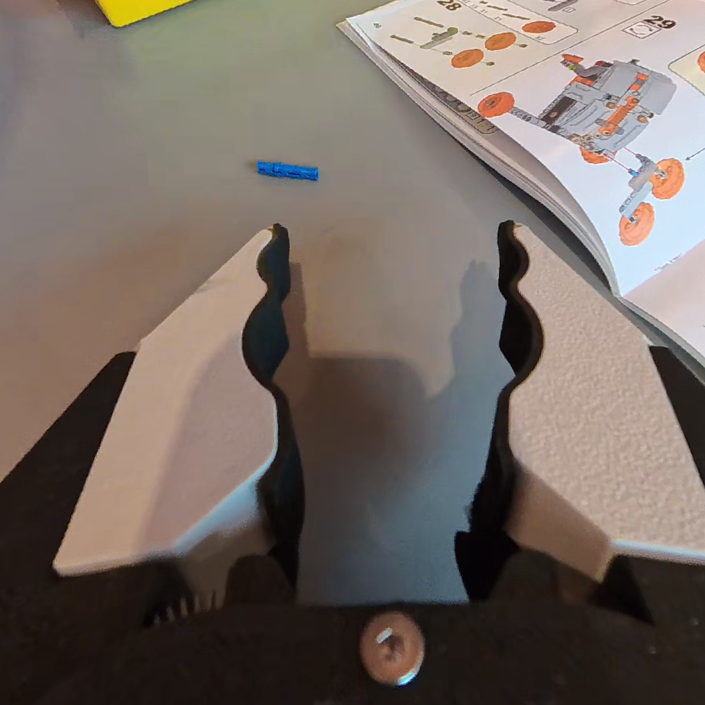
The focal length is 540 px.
Looking at this photo, what's the depth of the small blue pin at pixel column 287, row 170? Give it in mm.
Answer: 204 millimeters.
Is it the grey table at pixel column 176, row 104 or point column 464, row 443 that's closer to the camera?
Answer: Point column 464, row 443.
Find the distance between point column 292, row 562 and the camera. Give it in mm.
Answer: 154 millimeters.
Please tell me the depth of point column 371, row 33 as seen from the camera. Give it in mm.
Answer: 232 millimeters.
Compare point column 194, row 130 with point column 650, row 75: which one is closer to the camera?
Answer: Point column 650, row 75.
Distance between the grey table at pixel column 176, row 104 and the small blue pin at pixel column 287, row 170 please
Give it in mm.
Answer: 68 millimeters.
Could you estimate how far point column 350, row 56 is from the camera? Give it in mm.
Answer: 234 millimeters.
